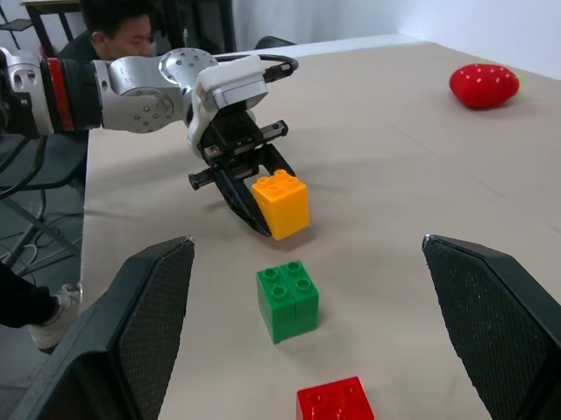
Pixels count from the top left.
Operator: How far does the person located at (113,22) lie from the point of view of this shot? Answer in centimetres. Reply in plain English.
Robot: From the viewpoint of this photo, the person located at (113,22) is 83.9 centimetres away.
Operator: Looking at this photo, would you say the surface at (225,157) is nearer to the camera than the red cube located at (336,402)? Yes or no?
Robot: No.
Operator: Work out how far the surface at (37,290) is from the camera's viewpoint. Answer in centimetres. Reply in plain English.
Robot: The surface at (37,290) has a depth from the camera of 90.7 centimetres.
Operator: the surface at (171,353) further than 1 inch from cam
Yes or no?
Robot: Yes.
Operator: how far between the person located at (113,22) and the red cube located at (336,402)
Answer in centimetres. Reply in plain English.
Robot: The actual distance between the person located at (113,22) and the red cube located at (336,402) is close to 97.8 centimetres.
